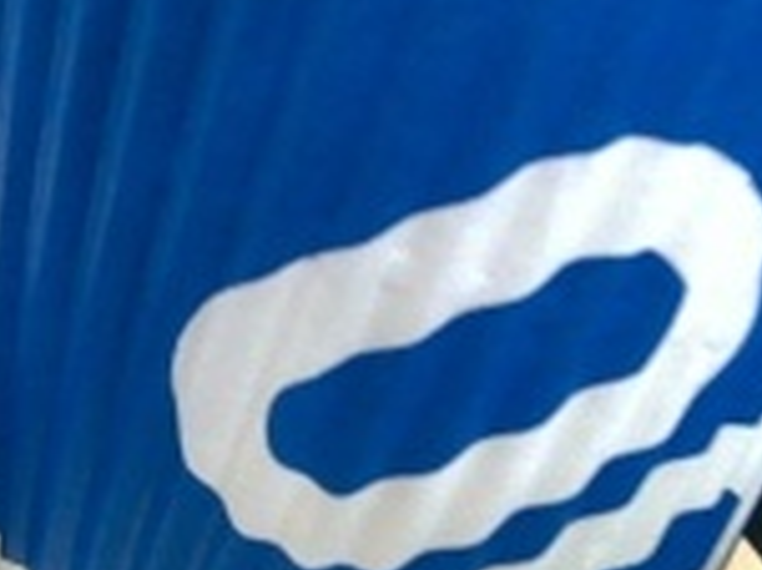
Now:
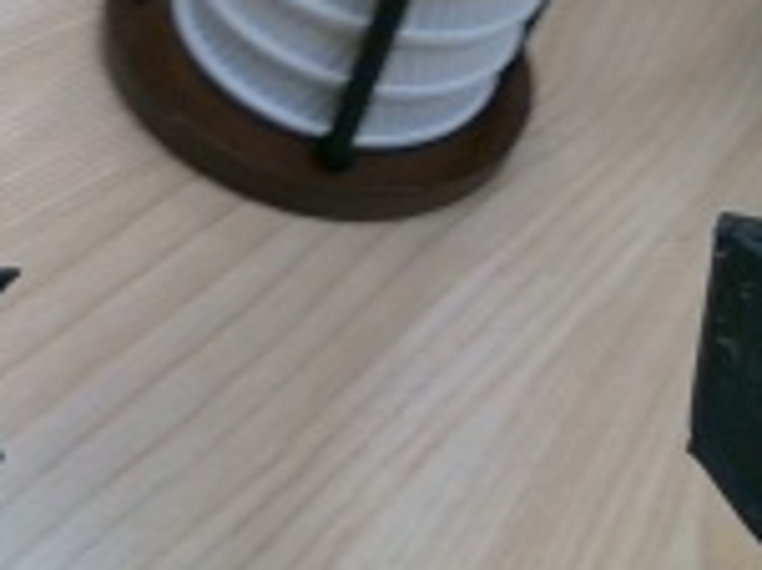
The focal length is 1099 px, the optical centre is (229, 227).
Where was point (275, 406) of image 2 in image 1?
out of view
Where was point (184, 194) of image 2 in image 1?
out of view
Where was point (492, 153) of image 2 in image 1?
out of view
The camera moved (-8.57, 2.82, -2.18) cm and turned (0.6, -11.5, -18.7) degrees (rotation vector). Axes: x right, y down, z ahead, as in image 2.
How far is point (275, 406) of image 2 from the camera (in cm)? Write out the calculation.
Match in image 1: out of view, so can't triangulate
Depth ≈ 20.8 cm
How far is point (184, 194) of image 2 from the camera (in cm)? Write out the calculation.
Match in image 1: out of view, so can't triangulate
Depth ≈ 23.7 cm
